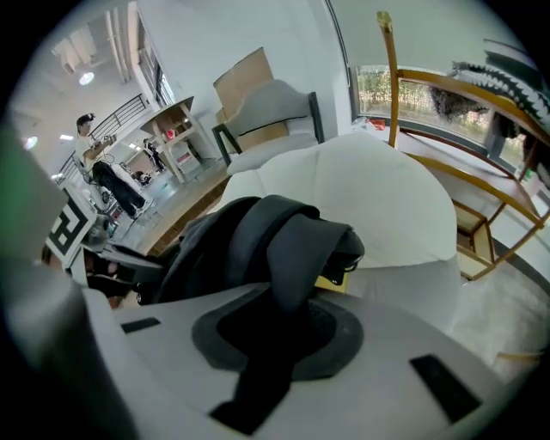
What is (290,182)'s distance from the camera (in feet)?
1.54

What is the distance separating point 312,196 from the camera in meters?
0.45

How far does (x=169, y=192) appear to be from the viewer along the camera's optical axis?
1315 millimetres

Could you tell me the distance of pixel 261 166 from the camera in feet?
1.66

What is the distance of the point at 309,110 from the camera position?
53.6 cm

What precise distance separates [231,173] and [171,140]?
1112 mm

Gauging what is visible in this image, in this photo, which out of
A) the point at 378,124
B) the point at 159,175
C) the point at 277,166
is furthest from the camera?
the point at 159,175

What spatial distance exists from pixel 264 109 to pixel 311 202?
2.244 ft

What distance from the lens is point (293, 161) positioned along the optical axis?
43.9 cm

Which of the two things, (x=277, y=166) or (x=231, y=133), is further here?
(x=231, y=133)

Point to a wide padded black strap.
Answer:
[297,248]

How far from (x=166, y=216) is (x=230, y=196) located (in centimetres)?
105.2

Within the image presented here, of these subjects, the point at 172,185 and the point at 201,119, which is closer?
the point at 201,119

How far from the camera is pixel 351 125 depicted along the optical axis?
0.63 m

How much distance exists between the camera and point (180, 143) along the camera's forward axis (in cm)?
136.0

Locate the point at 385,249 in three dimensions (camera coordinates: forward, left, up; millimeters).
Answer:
(283, -287, -81)

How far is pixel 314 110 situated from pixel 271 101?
14.68 inches

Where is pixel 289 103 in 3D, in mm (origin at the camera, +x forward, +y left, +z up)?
(591, -67, 655)
